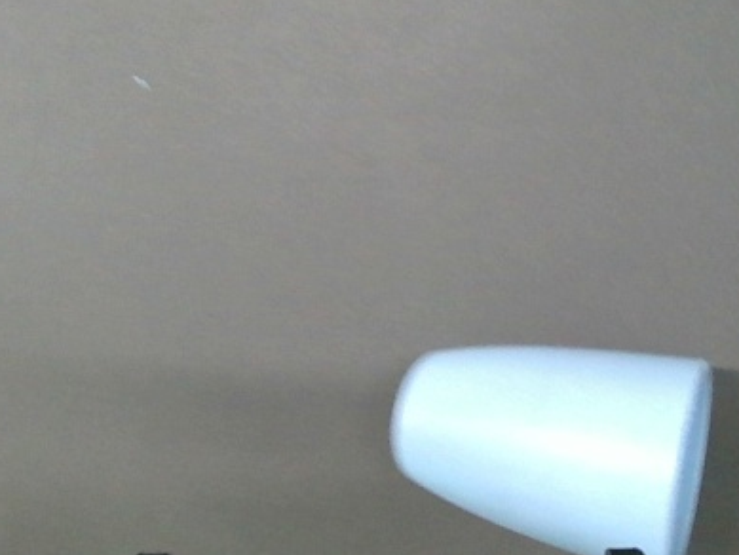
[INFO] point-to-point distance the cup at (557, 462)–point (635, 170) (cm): 12
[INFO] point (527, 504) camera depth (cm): 24
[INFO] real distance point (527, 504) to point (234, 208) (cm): 20
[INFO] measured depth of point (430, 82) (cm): 31
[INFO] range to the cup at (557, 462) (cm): 23
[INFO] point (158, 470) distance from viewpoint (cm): 41
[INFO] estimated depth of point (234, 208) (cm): 36
